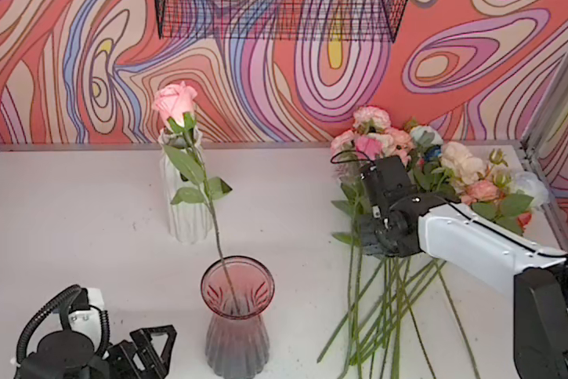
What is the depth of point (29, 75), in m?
1.137
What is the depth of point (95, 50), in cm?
110.3
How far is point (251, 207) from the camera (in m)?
1.129
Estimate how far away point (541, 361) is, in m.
0.534
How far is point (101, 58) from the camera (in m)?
1.120
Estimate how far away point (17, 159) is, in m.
1.267
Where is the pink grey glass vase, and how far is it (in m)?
(236, 291), 0.820 m
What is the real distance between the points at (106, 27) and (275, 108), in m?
0.381
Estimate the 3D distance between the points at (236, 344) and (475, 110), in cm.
73.5
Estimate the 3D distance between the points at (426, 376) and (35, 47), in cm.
90.6
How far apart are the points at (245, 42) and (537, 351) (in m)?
0.769
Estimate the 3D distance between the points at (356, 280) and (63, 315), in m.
0.539
